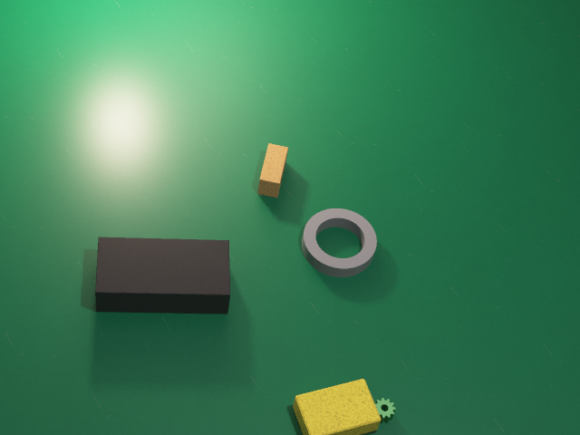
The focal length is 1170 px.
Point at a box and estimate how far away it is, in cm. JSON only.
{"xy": [162, 275], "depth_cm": 167.3}
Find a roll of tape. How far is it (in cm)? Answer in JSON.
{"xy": [334, 263], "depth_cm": 175.5}
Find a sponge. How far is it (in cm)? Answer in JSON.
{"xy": [337, 410], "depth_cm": 159.2}
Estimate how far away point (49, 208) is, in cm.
178.4
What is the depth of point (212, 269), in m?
1.689
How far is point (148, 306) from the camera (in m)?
1.681
